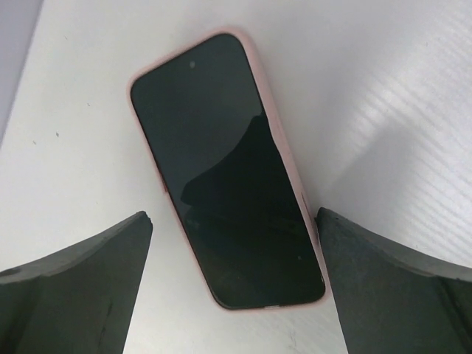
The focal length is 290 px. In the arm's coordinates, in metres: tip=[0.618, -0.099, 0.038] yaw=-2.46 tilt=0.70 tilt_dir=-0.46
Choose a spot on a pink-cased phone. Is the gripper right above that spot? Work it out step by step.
Pink-cased phone: at (225, 169)
Where the gripper would land: (238, 210)
Gap right in the picture ≈ -0.007 m
Gap up in the picture ≈ 0.022 m
Picture right, in the arm's axes = (cos(yaw), sin(yaw)) = (cos(-2.46), sin(-2.46)) = (-0.777, -0.630)
Picture up, in the arm's axes = (-sin(yaw), cos(yaw)) = (0.630, -0.777)
Move = gap right × picture right + gap up × picture up = -0.007 × (-0.777, -0.630) + 0.022 × (0.630, -0.777) = (0.019, -0.013) m
Target = tip + move = (0.618, -0.099) + (0.019, -0.013) = (0.637, -0.112) m
Distance to move = √(0.019² + (-0.013)²) = 0.023 m
Lined up (within 0.02 m)? 0.023 ≥ 0.02, so no
